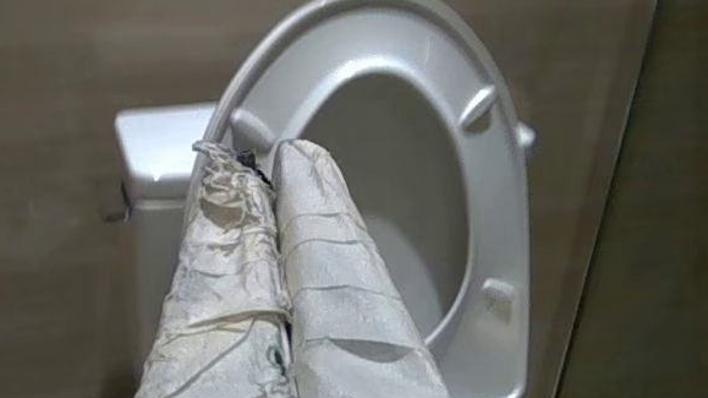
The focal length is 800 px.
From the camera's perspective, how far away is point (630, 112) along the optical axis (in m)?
1.220

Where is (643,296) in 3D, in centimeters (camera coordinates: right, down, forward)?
(40.5, 14.2, 124.6)

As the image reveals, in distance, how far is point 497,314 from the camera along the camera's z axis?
0.885 meters

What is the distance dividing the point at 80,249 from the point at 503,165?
0.564m

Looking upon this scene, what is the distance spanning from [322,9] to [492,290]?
13.88 inches

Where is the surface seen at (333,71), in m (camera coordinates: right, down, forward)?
(-0.022, -0.113, 0.719)

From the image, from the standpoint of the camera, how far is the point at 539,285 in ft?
4.423

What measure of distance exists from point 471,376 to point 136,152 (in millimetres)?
436

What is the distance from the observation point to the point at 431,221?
839 millimetres

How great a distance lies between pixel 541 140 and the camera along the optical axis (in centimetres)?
121.4

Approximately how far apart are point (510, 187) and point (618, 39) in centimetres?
45.3

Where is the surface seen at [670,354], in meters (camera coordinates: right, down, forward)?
(0.427, 0.217, 1.205)

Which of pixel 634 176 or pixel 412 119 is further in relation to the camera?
pixel 634 176

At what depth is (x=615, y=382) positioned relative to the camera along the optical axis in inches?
51.51

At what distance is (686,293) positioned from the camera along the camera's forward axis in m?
1.179

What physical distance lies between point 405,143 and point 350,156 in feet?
0.182

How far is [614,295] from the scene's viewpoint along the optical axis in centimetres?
129.5

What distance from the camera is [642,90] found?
1.198 m

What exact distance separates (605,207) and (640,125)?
136 millimetres
